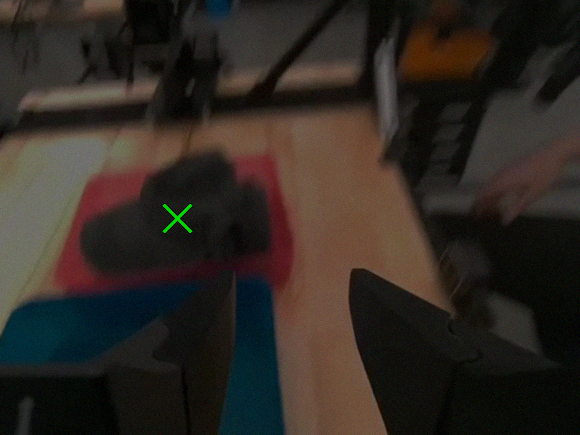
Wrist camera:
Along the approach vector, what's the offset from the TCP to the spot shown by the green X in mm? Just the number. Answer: 308
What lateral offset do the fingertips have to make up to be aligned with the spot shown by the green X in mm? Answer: left 102
